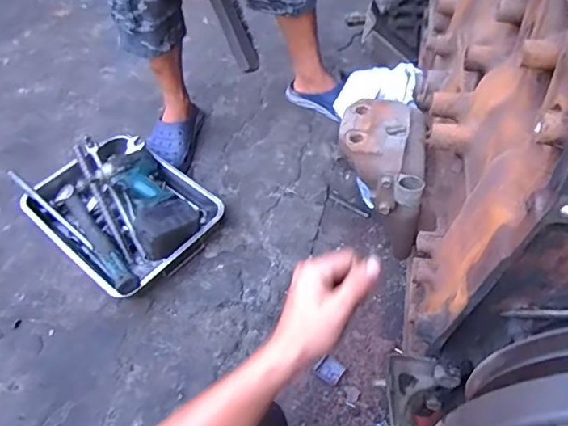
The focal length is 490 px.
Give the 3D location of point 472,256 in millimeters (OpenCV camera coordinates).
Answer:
(178, 41, 466)

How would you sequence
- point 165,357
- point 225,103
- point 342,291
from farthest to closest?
point 225,103 → point 165,357 → point 342,291

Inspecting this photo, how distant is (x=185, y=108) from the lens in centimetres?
118.9

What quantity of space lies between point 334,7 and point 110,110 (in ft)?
2.759

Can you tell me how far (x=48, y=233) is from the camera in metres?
1.085

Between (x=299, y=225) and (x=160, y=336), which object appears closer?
(x=160, y=336)

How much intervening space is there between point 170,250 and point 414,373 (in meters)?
0.577

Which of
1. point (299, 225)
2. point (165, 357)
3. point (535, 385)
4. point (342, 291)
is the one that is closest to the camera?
point (535, 385)

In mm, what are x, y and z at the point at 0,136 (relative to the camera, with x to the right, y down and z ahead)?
(-740, -200, 1291)

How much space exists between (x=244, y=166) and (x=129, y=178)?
0.270 metres

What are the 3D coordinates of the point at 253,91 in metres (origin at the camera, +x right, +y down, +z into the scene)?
(-0.085, -0.333, 1.367)

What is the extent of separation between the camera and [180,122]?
118.4cm

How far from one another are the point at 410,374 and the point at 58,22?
1.629 m

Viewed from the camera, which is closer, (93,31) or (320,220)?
(320,220)

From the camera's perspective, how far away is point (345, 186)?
115.3 cm

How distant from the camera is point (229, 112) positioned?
1.311 metres

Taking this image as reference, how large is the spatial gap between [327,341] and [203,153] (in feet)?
2.795

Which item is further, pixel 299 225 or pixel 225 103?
pixel 225 103

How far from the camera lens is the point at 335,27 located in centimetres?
157.7

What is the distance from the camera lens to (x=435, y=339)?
493mm

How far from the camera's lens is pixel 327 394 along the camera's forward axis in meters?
0.871

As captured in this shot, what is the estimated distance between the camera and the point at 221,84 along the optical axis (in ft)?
4.591

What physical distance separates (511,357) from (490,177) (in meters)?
0.174
